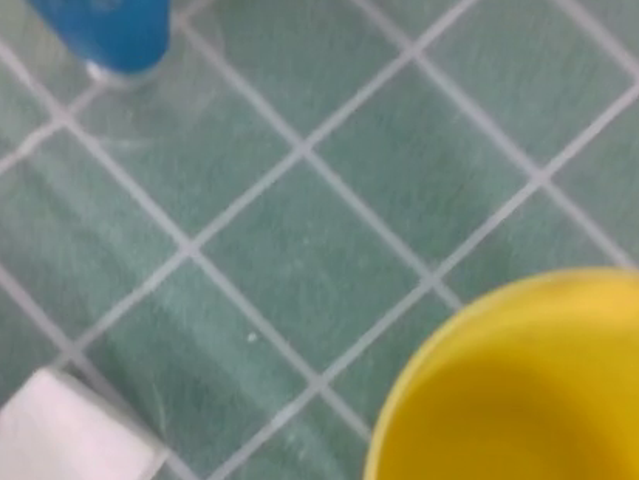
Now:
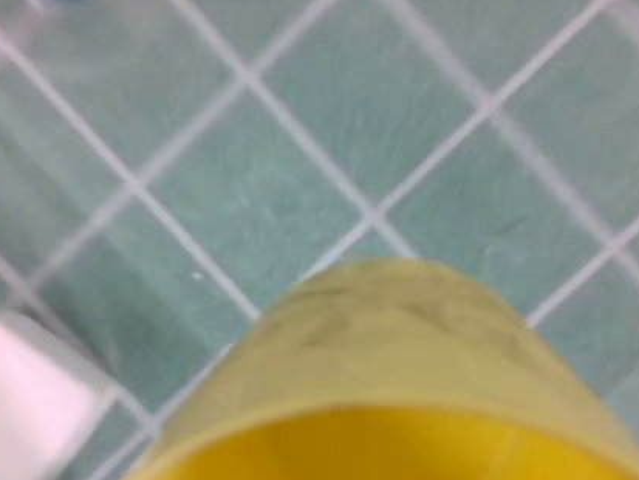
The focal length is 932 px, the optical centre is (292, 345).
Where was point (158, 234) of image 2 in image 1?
[211, 297]
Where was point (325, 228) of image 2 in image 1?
[381, 292]
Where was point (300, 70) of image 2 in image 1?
[355, 142]
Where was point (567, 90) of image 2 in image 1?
[614, 164]
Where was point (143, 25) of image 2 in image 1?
[202, 99]
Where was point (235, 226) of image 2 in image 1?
[290, 290]
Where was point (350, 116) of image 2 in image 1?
[404, 186]
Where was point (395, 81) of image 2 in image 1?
[447, 153]
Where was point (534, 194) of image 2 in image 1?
[589, 261]
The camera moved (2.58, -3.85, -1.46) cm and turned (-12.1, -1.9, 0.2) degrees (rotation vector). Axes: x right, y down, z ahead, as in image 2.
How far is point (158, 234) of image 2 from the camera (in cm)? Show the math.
Match in image 1: (211, 297)
Lens distortion: small
Without the rotation = (211, 297) rotated by (12.1, 1.9, -0.2) degrees = (239, 95)
Parallax in y = 95 - 234 = -139 px
Pixels from centre = 95 - 345 = -250 px
Depth = (focal length × move down - pixels from centre × move ahead) / parallax = (932 × (-3.85) - (-250) × (-1.46)) / (-139) = (-3588.2 - 365) / (-139) = -3953.2 / (-139) = 28.4 cm
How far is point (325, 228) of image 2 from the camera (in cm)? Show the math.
Match in image 1: (381, 292)
Lens distortion: small
Without the rotation = (381, 292) rotated by (12.1, 1.9, -0.2) degrees = (416, 88)
Parallax in y = 88 - 228 = -140 px
Pixels from centre = 88 - 345 = -257 px
Depth = (focal length × move down - pixels from centre × move ahead) / parallax = (932 × (-3.85) - (-257) × (-1.46)) / (-140) = (-3588.2 - 375.22) / (-140) = -3963.42 / (-140) = 28.3 cm
